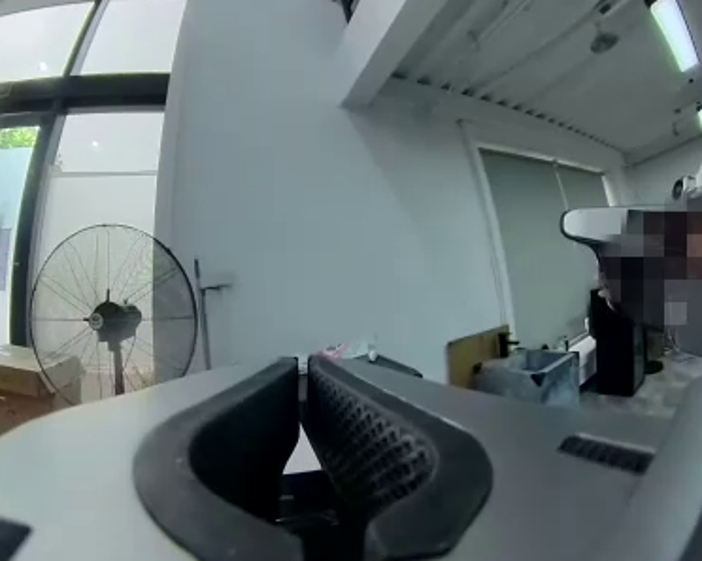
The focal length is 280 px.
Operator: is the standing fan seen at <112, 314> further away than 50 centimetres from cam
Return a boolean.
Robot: true
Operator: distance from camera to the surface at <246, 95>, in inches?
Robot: 60.5 inches or so.
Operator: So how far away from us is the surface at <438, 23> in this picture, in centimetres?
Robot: It's 144.5 centimetres away.
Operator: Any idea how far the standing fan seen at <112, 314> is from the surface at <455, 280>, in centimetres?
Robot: roughly 214.7 centimetres
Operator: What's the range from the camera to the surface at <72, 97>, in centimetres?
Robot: Depth: 120.1 centimetres.
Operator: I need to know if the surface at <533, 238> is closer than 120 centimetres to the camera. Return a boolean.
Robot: false
